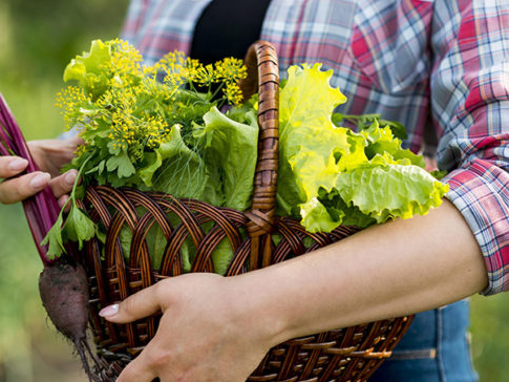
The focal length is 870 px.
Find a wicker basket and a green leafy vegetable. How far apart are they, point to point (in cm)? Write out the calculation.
Wicker basket: at (256, 243), depth ≈ 71.7 cm
Green leafy vegetable: at (344, 161), depth ≈ 72.7 cm
Gap in the image plane ≈ 10.1 cm
Depth gap = 72.7 - 71.7 = 1.0 cm
Distance = √(gap in the image plane² + depth gap²) = √(10.1² + 1.0²) = 10.1 cm
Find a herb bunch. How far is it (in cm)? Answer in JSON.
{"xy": [142, 123], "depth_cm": 74.7}
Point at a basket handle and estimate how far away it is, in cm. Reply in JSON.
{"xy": [267, 148], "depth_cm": 71.3}
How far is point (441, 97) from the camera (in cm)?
81.2
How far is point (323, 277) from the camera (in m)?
0.702
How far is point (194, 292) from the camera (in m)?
0.709
